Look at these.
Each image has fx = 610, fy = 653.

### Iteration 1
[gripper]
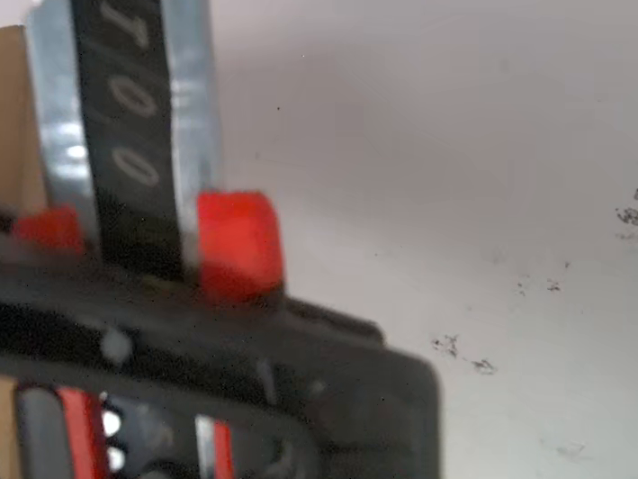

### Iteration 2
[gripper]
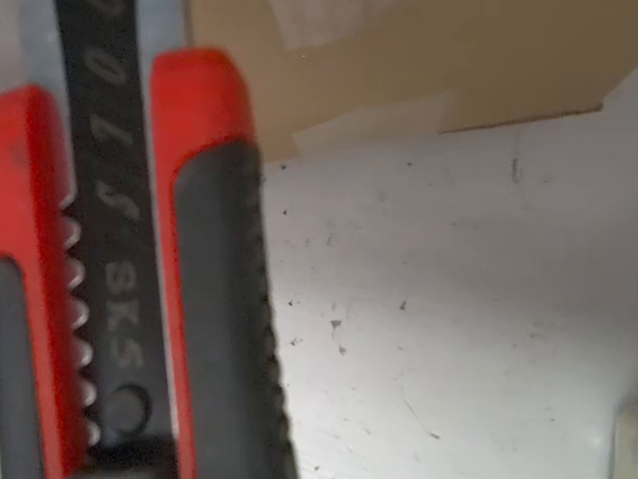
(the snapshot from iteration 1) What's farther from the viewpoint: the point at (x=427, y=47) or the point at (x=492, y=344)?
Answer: The point at (x=427, y=47)
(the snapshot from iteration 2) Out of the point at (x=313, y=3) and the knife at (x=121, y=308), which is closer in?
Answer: The knife at (x=121, y=308)
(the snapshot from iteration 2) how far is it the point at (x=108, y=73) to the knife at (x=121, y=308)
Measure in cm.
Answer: 2.3 cm
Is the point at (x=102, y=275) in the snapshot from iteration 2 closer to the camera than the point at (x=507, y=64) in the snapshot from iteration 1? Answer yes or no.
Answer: Yes
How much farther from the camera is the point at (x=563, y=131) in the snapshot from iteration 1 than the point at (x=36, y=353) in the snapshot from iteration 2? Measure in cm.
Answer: 32.9 cm
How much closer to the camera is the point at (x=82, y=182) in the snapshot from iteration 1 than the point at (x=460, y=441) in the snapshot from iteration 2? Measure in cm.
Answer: 16.6 cm
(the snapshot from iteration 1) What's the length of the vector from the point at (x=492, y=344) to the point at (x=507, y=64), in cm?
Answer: 16.3 cm
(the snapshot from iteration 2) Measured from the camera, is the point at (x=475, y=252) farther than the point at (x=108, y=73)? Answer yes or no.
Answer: Yes
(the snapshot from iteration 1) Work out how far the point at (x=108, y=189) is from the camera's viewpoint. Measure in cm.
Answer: 7.0 cm
